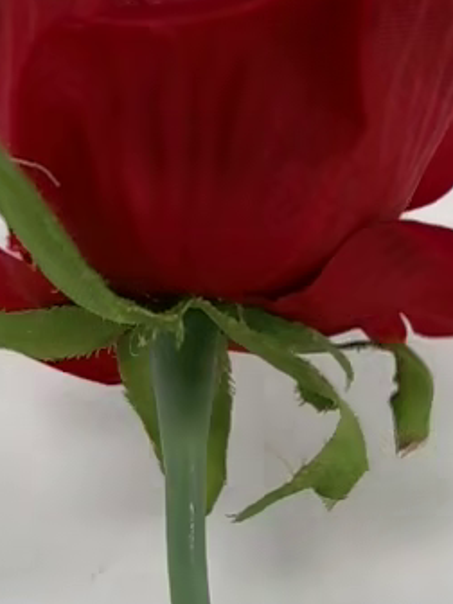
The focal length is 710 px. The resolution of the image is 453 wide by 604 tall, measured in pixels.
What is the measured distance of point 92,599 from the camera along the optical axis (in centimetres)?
14.5

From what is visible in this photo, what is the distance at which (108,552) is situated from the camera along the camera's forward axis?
0.148m

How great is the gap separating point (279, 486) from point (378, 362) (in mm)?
38

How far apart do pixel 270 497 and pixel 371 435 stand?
1.11 inches

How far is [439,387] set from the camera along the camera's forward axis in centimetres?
17.0

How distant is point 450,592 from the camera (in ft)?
0.519

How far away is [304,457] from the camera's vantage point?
0.160m

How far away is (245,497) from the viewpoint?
0.156 metres

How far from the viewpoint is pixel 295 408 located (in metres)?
0.163

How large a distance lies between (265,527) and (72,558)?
42 millimetres

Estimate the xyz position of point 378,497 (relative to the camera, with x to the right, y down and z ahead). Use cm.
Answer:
(3.5, 4.5, 16.1)

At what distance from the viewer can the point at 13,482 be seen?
14.9 cm

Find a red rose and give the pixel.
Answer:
(236, 74)

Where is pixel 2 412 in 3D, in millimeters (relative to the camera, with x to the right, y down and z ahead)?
(-49, 24, 152)
